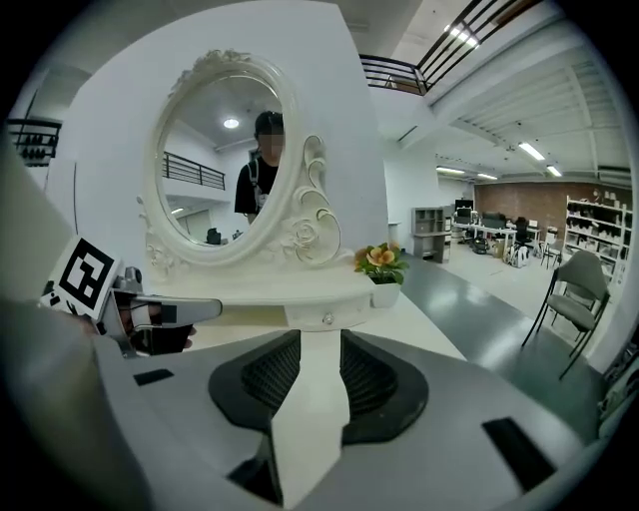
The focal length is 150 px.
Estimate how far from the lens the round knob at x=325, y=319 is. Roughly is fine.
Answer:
The camera is 11 inches from the round knob at x=325, y=319.
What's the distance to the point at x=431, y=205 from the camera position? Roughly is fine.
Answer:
The depth is 119 inches.
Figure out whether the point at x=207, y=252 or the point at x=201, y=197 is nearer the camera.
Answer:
The nearer one is the point at x=207, y=252.
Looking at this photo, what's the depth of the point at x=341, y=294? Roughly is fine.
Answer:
10 inches, roughly.
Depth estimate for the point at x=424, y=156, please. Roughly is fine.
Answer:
109 inches, roughly.
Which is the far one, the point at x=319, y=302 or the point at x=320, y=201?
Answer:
I'd go with the point at x=320, y=201.
